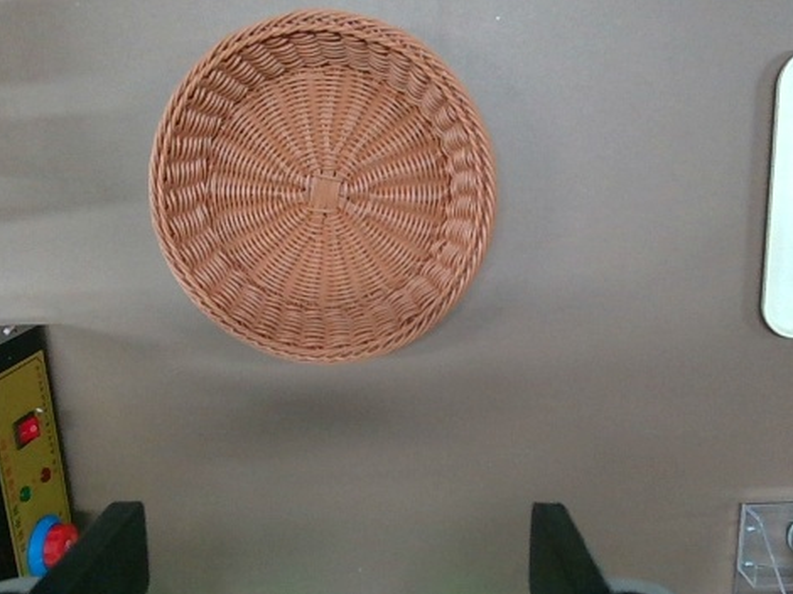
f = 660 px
the basket - width: 28.8cm
the basket camera depth: 59.1cm
